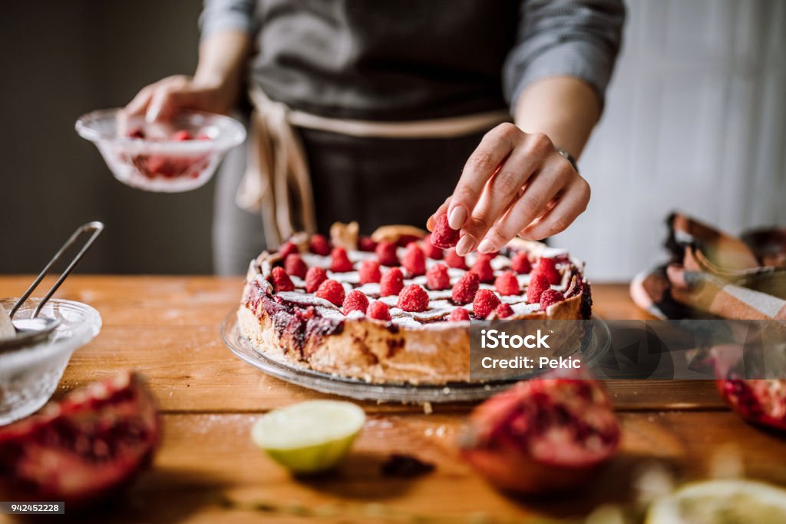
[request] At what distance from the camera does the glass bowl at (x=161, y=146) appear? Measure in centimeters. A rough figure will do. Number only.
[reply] 82
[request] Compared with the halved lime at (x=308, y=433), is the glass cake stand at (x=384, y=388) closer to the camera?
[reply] No.
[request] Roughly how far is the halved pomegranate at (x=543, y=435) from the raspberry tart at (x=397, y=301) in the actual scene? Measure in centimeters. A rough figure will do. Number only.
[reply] 22
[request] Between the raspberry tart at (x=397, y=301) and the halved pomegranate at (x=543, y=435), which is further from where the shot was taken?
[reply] raspberry tart
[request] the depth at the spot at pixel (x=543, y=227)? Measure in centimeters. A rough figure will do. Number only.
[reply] 68
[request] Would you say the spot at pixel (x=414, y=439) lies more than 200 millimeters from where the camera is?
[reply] Yes.
